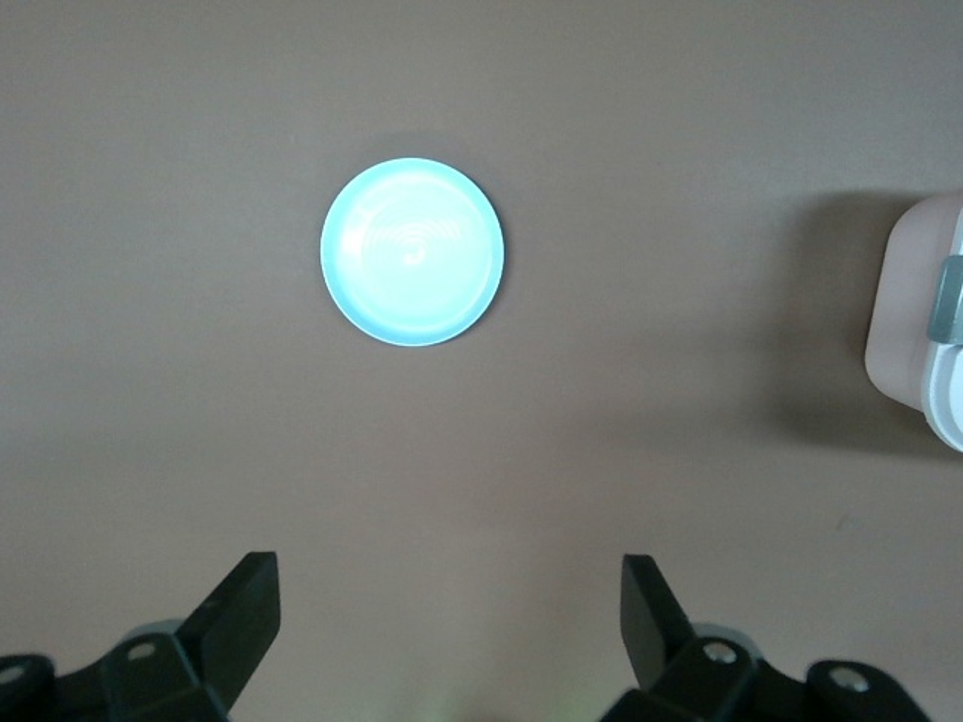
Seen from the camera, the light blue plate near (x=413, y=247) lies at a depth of 23.2in.
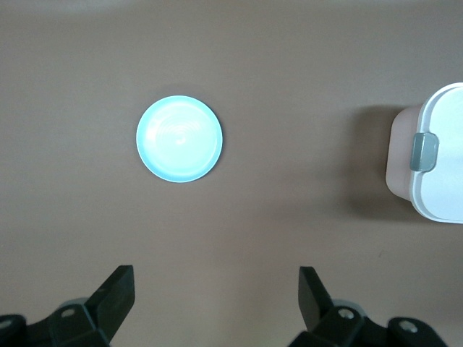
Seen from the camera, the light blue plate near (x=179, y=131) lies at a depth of 24.0in.
